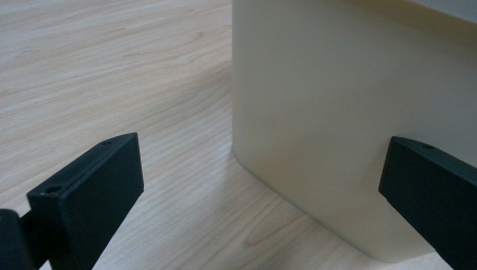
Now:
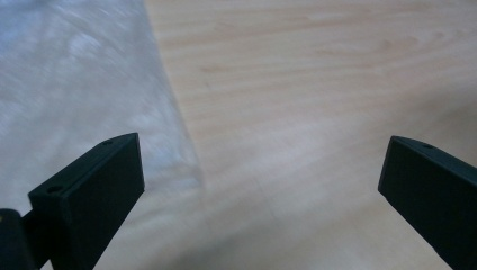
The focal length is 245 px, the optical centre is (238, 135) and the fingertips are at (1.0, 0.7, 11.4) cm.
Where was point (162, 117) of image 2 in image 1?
out of view
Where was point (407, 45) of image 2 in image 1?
[220, 32]
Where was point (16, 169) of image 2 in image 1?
out of view
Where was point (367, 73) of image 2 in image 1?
[170, 64]
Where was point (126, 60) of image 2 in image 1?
out of view
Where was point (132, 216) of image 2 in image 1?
out of view
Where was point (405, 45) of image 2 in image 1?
[218, 32]
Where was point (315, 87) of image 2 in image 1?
[111, 87]
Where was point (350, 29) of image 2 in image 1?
[166, 30]
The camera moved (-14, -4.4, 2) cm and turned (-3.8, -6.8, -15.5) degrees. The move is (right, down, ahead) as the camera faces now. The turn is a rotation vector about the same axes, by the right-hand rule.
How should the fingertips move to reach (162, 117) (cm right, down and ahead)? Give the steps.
In image 1: out of view, so can't triangulate
Depth by eye ≈ 17.2 cm
Right of the camera = (x - centre x) · depth / focal length = (162 - 238) · 17.2 / 245 = -5.3 cm
Down from the camera = (y - centre y) · depth / focal length = (117 - 135) · 17.2 / 245 = -1.3 cm
Offset = (right, down, depth) - fingertips = (-5.3, -1.3, 17.2) - (1.0, 0.7, 11.4) = (-6.3, -2.0, 5.8) cm
If I closed now, would that point be between the fingertips? no
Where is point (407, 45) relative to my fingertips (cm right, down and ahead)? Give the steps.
In image 1: (220, 32)
Lens distortion: small
Without the rotation = (220, 32) rotated by (3.8, 6.8, 15.5) degrees = (280, 15)
Shift in x = 280 - 407 = -127 px
Pixels from centre = 280 - 238 = 42 px
Depth = (focal length · move right - pixels from centre · move ahead) / shift = (245 · (-14) - 42 · 2) / (-127) = (-3430 - 84) / (-127) = -3514 / (-127) = 27.7 cm
Right of the camera ≈ 19.4 cm
Down from the camera ≈ -10.2 cm
Offset = (right, down, depth) - fingertips = (19.4, -10.2, 27.7) - (1.0, 0.7, 11.4) = (18.4, -10.9, 16.3) cm
If I closed now, would that point be between the fingertips? no
